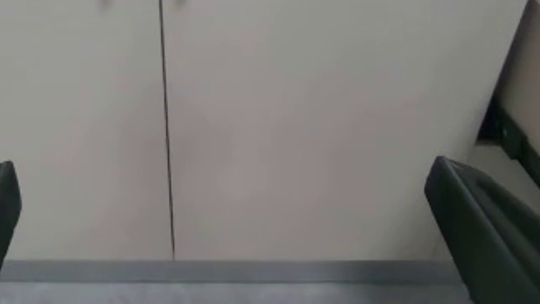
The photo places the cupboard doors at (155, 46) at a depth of 66.6 centimetres.
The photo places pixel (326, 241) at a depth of 89.1 centimetres.
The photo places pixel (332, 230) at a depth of 88.0 centimetres.
